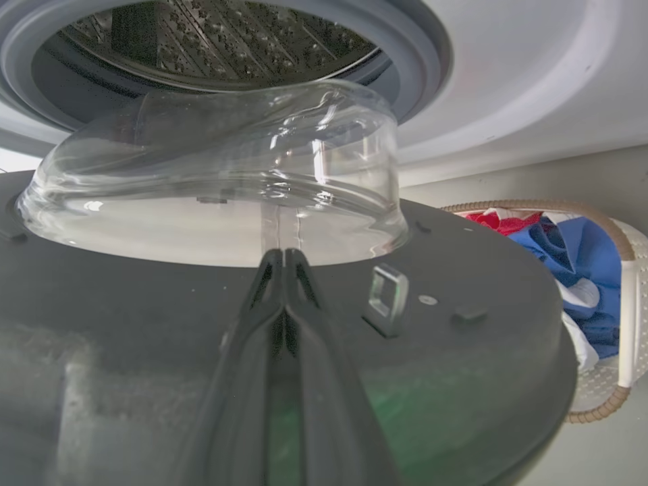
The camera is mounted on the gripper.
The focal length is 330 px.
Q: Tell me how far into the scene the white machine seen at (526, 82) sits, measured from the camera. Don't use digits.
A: Twenty-five centimetres
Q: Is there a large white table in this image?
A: No
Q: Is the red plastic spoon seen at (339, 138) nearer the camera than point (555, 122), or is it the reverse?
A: Red plastic spoon not visible
